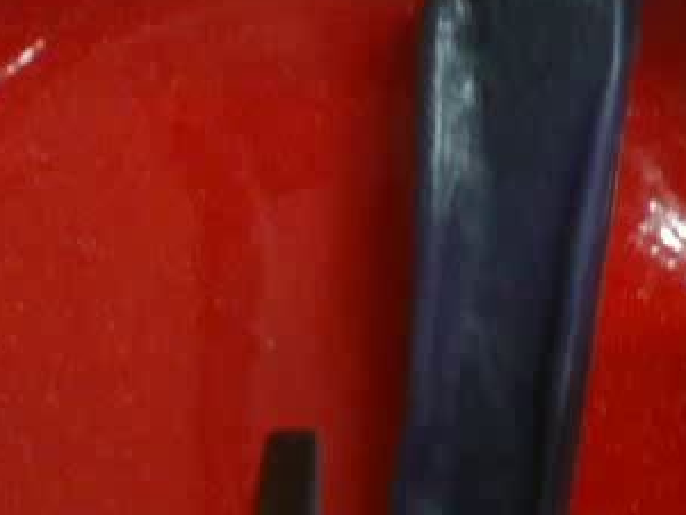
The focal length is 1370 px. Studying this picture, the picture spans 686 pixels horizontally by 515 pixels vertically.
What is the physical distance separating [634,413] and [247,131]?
0.095m

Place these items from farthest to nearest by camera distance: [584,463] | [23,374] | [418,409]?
1. [23,374]
2. [584,463]
3. [418,409]

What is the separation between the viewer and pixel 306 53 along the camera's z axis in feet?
0.920

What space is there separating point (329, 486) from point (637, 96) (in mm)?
95

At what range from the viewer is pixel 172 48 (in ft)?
0.934

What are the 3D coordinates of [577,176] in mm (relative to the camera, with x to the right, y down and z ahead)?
(39, -14, 229)

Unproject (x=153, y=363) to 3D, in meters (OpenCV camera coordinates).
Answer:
(-0.037, 0.021, 0.270)

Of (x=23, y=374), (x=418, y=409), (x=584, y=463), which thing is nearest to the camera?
(x=418, y=409)

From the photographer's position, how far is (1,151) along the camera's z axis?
0.935 feet

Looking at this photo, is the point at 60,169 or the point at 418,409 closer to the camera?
the point at 418,409

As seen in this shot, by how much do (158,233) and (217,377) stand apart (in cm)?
3.2

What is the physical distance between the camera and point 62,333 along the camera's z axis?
27.4 centimetres

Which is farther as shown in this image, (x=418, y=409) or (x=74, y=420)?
(x=74, y=420)

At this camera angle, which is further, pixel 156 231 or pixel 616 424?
pixel 156 231

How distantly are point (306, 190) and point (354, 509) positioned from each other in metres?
0.063

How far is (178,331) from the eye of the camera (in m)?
0.271

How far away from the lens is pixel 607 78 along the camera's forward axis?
232 millimetres

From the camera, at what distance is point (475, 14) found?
23.6 centimetres

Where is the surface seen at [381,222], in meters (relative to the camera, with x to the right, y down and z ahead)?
(0.008, -0.007, 0.270)

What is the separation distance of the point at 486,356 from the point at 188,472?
2.73 inches

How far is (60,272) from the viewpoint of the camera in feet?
0.911

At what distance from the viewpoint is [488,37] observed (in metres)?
0.235

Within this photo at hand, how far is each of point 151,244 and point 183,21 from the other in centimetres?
4.7
